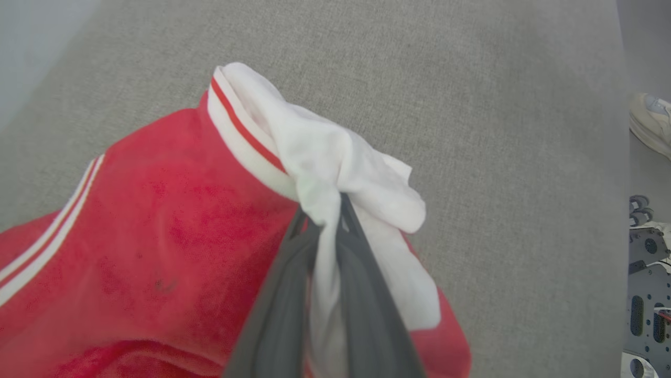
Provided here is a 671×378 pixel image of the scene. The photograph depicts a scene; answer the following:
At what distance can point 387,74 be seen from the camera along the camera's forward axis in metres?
0.188

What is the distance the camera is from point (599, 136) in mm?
199

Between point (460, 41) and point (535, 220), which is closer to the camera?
point (535, 220)

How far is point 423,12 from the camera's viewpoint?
20.9 centimetres

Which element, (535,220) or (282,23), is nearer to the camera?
(535,220)

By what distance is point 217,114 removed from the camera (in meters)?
0.137

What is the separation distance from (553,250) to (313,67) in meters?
0.209

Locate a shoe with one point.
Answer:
(649, 121)

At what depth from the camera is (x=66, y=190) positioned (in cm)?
15.8

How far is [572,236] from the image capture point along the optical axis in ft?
0.565

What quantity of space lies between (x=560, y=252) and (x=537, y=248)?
0.020 m

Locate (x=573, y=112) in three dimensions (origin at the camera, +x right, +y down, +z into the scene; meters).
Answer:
(0.197, -0.055, 0.200)

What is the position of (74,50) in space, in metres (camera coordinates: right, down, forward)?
(-0.214, -0.107, 0.200)

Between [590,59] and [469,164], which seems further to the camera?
[590,59]

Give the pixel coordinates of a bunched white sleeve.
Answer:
(335, 158)

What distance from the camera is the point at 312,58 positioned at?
0.618ft

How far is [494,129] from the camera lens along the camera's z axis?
183 millimetres

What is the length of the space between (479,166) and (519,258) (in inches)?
2.54

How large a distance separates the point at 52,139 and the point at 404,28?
0.275 meters
